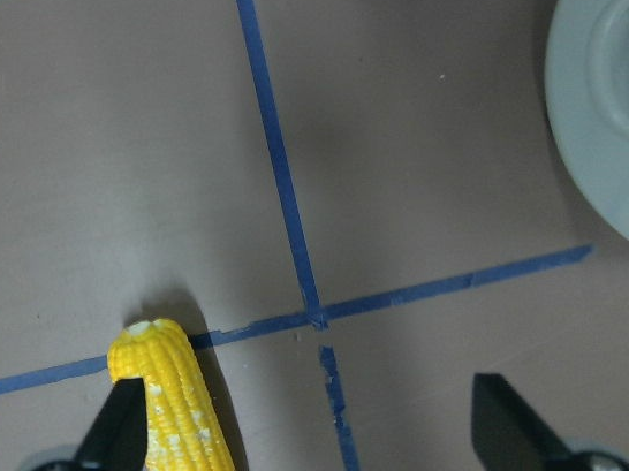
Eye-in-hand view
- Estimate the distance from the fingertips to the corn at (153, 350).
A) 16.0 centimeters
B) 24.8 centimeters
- A) 16.0 centimeters
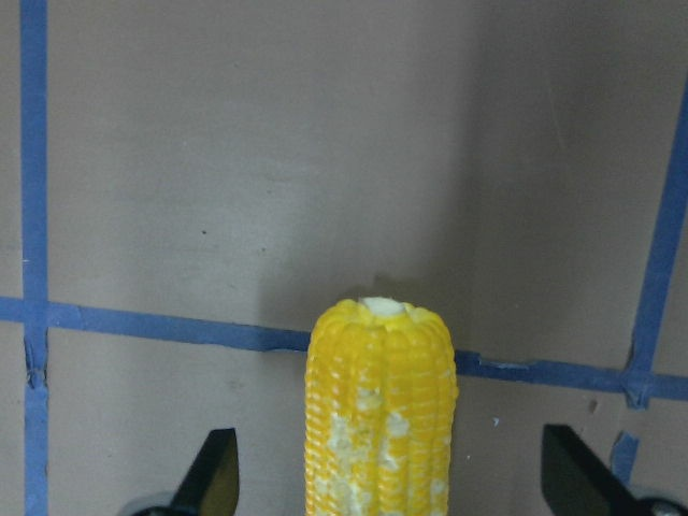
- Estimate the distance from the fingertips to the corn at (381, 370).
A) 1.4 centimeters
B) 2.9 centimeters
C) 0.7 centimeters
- B) 2.9 centimeters
